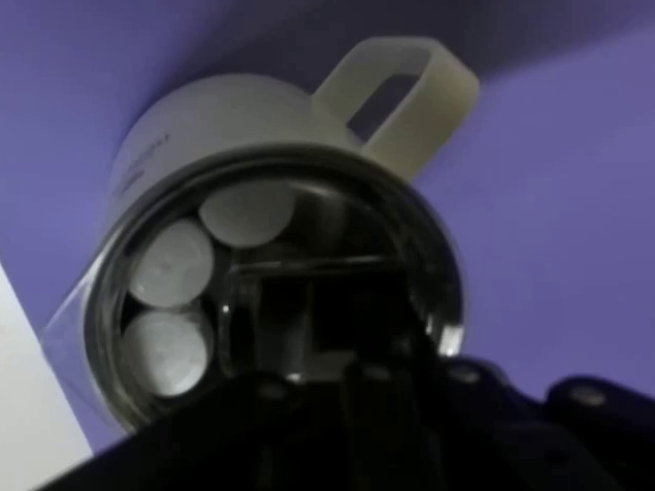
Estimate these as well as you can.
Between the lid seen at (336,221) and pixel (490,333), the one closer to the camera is the lid seen at (336,221).
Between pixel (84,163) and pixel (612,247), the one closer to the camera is pixel (84,163).
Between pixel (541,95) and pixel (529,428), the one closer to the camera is pixel (529,428).
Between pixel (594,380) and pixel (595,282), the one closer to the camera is pixel (594,380).
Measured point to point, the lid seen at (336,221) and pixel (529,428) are 0.073 meters apart.
